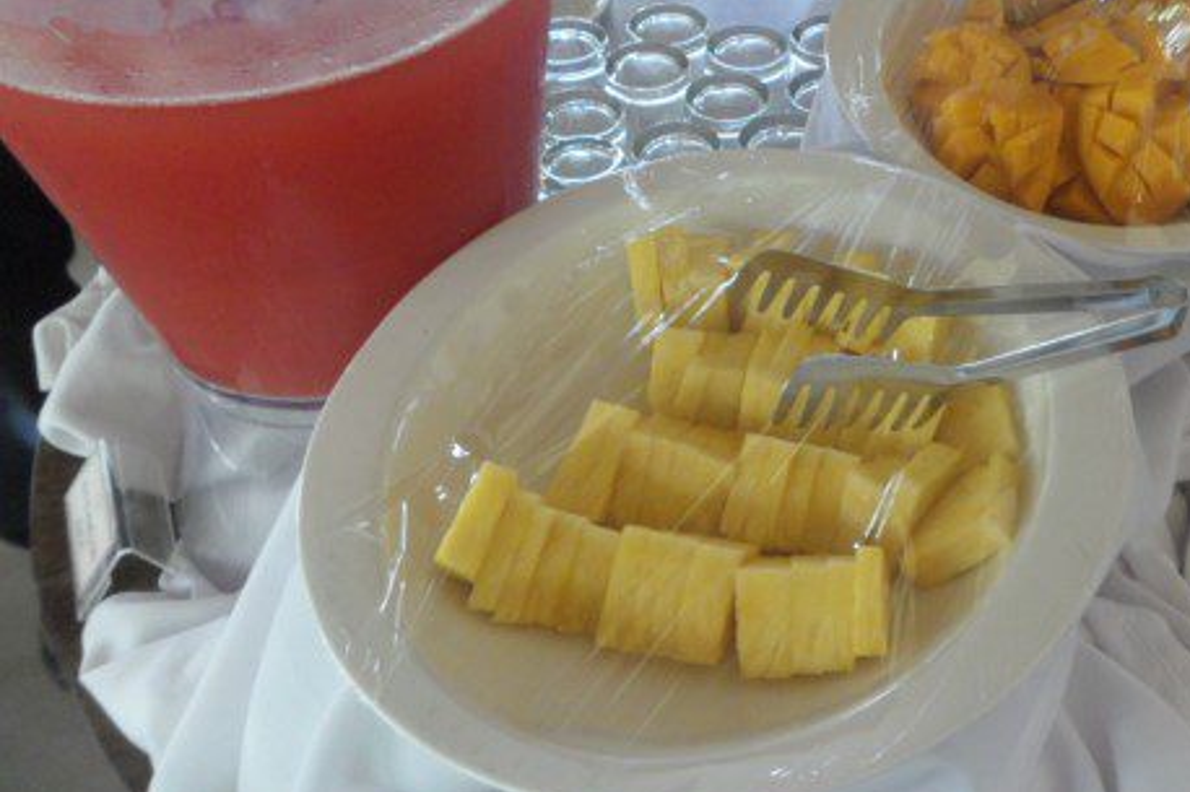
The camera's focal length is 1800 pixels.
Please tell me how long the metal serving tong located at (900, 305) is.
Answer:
around 190mm
